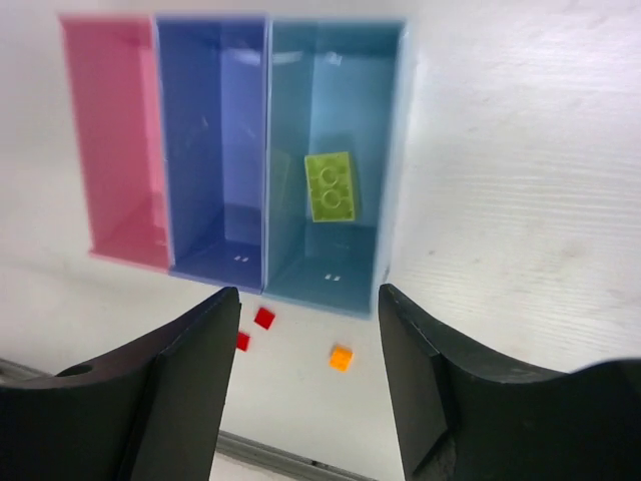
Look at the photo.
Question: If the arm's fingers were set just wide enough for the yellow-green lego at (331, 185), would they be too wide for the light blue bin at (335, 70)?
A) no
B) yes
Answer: A) no

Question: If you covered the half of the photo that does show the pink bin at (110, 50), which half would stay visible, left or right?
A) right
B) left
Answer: A) right

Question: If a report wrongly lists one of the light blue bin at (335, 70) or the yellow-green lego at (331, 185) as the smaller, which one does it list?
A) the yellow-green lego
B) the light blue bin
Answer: B) the light blue bin

